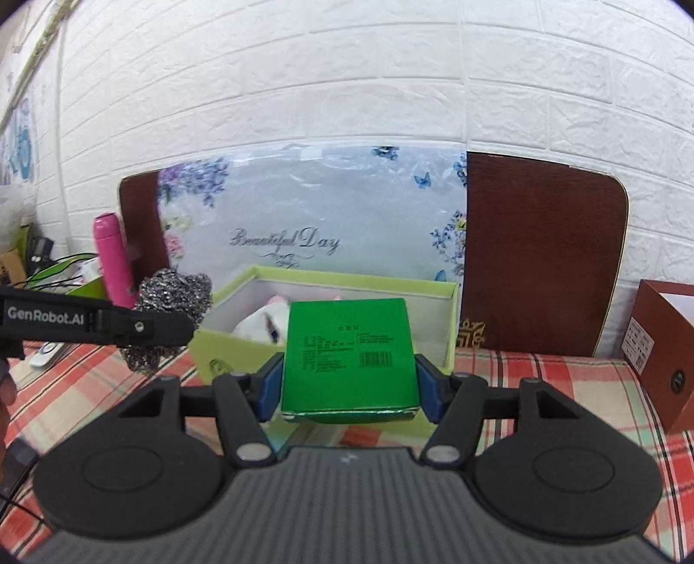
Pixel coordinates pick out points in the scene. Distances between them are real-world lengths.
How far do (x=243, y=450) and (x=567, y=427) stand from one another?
0.234 feet

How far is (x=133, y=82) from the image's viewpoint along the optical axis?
1.460 feet

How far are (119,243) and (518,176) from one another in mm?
674

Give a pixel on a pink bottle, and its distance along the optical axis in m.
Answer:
(110, 256), 0.507 m

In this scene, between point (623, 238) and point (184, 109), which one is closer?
point (623, 238)

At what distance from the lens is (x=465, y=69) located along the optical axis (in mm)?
302

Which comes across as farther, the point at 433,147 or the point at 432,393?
the point at 433,147

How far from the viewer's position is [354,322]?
0.457 ft

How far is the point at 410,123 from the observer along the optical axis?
35.0cm

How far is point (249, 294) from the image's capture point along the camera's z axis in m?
0.437

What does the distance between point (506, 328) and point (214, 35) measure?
61.2cm

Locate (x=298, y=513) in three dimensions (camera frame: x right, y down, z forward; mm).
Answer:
(-8, 36, 40)

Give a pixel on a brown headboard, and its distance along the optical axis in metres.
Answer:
(542, 251), 0.331 metres

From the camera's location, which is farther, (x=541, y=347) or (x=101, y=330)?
(x=541, y=347)

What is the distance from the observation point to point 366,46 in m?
0.325

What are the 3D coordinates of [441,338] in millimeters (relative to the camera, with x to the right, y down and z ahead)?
(119, 73, 393)

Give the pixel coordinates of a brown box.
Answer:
(663, 347)

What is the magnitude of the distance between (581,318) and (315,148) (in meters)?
0.408

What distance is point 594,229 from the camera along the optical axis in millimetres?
298

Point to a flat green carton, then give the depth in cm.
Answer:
(347,355), 12.7 cm

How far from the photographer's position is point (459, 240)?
36.2 centimetres
